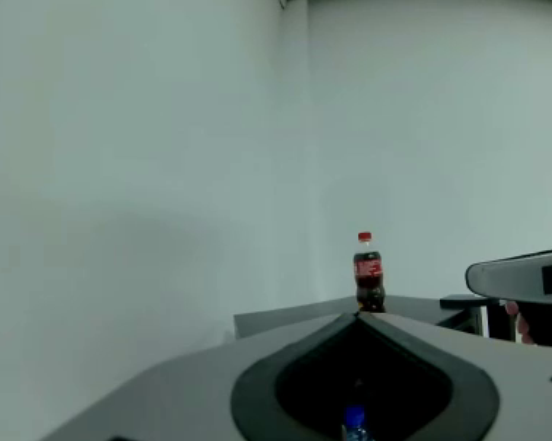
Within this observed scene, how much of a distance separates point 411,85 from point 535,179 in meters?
0.702

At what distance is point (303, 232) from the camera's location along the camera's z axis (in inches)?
31.34

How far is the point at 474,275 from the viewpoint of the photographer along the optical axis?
110mm

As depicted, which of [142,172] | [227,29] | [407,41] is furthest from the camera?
[407,41]

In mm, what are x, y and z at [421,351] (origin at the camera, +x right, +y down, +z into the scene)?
(43, 44, 55)

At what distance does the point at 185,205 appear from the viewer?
0.493 meters

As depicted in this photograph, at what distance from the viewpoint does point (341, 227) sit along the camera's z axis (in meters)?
0.790

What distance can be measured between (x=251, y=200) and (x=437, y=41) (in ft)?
3.930

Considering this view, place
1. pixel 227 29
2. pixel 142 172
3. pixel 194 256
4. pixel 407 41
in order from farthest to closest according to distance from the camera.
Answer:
pixel 407 41 → pixel 227 29 → pixel 194 256 → pixel 142 172

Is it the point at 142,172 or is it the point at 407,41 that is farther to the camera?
the point at 407,41

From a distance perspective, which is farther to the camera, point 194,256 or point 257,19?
point 257,19

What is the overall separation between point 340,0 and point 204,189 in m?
1.422

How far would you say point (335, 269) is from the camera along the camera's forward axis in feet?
2.565

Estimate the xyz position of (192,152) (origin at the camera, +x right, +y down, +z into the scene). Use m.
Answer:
(-0.200, -0.155, 0.517)

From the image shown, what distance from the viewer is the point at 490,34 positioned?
1.851 ft

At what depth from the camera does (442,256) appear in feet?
2.078

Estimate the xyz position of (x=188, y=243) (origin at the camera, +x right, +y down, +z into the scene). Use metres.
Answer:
(-0.189, 0.051, 0.490)

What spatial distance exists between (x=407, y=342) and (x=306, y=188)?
2.529ft

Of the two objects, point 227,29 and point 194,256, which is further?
point 227,29

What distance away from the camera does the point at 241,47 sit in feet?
2.245

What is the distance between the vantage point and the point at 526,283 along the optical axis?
0.074 m

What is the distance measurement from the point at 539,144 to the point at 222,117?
1.281m

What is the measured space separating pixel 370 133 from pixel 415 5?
0.987m
